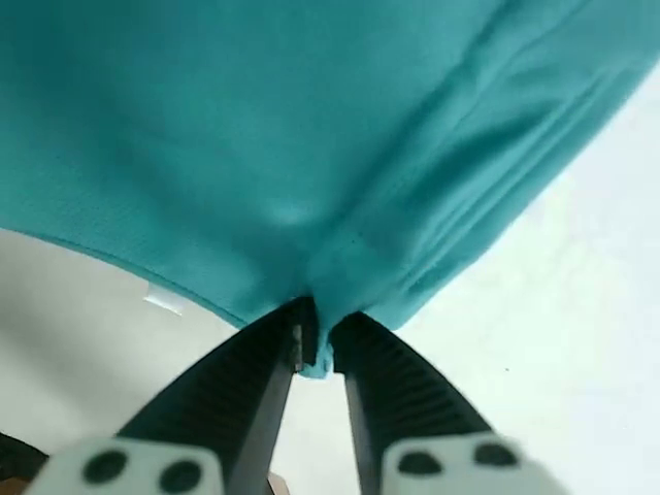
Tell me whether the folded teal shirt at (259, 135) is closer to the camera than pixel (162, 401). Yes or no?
no
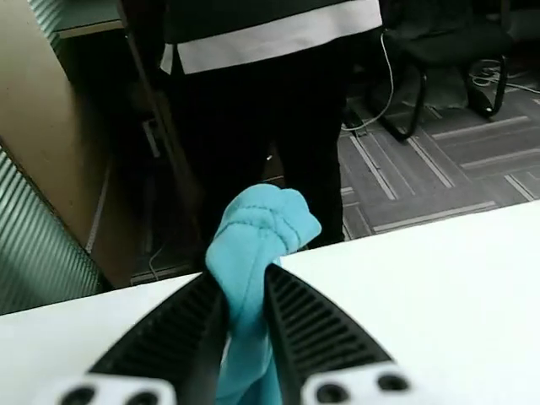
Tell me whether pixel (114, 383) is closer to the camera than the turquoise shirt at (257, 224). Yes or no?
yes
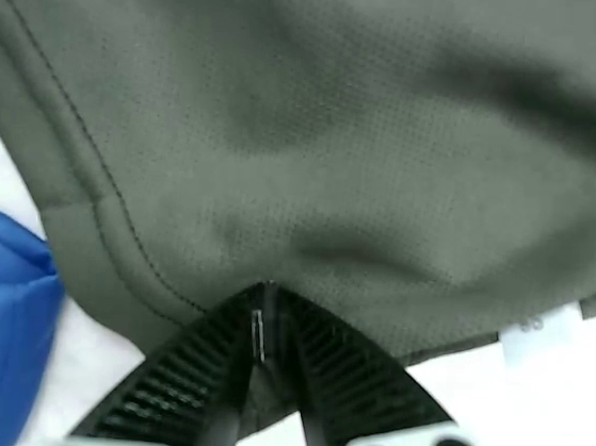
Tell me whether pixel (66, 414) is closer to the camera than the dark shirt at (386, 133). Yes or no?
no
